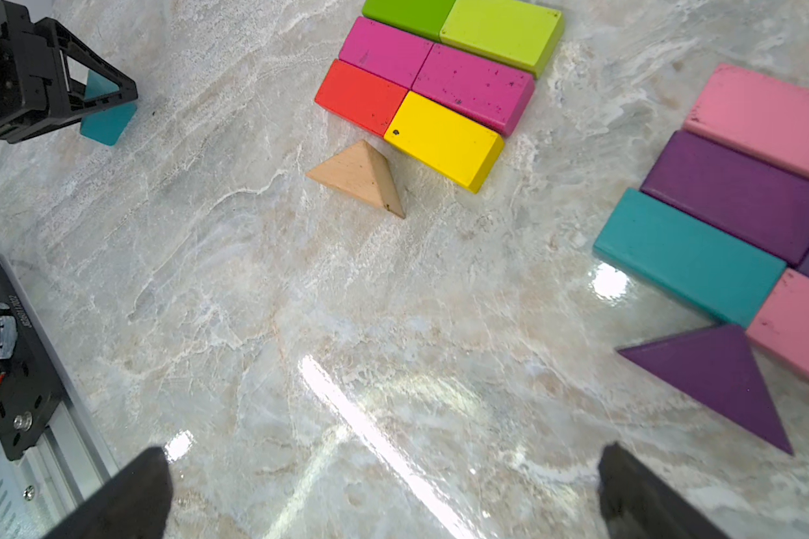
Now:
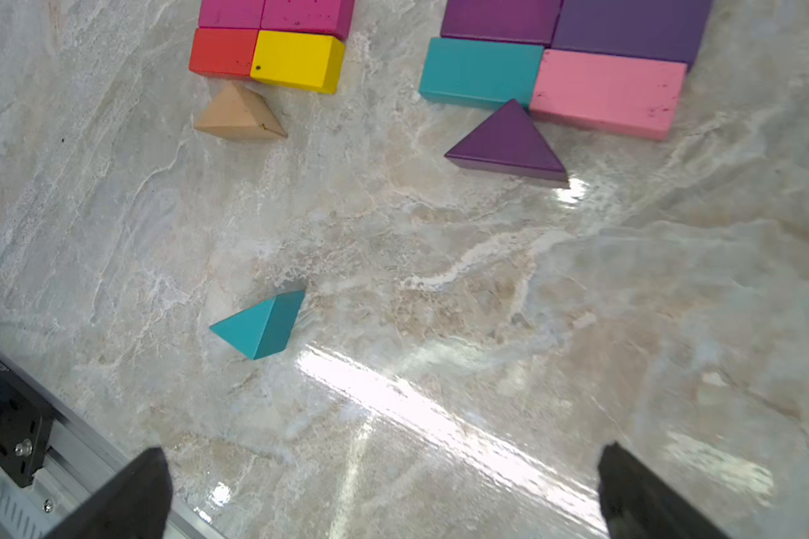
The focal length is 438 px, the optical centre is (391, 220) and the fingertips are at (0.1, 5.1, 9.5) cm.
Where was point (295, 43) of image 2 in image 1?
[448, 123]
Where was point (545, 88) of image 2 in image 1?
[775, 318]
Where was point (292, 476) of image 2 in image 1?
out of view
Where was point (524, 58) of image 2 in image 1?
[755, 266]
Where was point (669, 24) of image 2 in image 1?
out of view
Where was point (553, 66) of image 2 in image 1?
[796, 295]
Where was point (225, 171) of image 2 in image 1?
[321, 225]
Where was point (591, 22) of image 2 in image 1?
out of view
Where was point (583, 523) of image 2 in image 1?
out of view
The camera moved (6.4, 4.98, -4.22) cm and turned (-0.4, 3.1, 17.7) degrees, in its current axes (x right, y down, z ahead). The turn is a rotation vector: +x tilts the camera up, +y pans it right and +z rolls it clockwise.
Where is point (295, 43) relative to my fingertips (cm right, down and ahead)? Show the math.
Same point in image 1: (448, 123)
Lens distortion: small
Corrected for the turn = (448, 123) rotated by (0.4, -3.1, -17.7) degrees = (392, 111)
Shift in x = 392 - 295 = 97 px
Pixels from centre = 392 - 391 = 1 px
Depth = (focal length · move right - pixels from centre · move ahead) / shift = (438 · 6.4 - 1 · (-4.22)) / 97 = (2803.2 - (-4.22)) / 97 = 2807.42 / 97 = 28.9 cm
Right of the camera ≈ -6.3 cm
Down from the camera ≈ -10.9 cm
Offset = (right, down, depth) - fingertips = (-6.3, -10.9, 28.9) - (0.1, 5.1, 9.5) = (-6.4, -16.0, 19.4) cm
Between the fingers? no
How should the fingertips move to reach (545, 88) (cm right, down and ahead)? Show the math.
Same point in image 1: (775, 318)
Lens distortion: small
Corrected for the turn = (775, 318) rotated by (0.4, -3.1, -17.7) degrees = (745, 198)
Shift in x = 745 - 545 = 200 px
Pixels from centre = 745 - 391 = 354 px
Depth = (focal length · move right - pixels from centre · move ahead) / shift = (438 · 6.4 - 354 · (-4.22)) / 200 = (2803.2 - (-1493.88)) / 200 = 4297.08 / 200 = 21.5 cm
Right of the camera ≈ 7.6 cm
Down from the camera ≈ -6.1 cm
Offset = (right, down, depth) - fingertips = (7.6, -6.1, 21.5) - (0.1, 5.1, 9.5) = (7.5, -11.2, 12.0) cm
Between the fingers? no
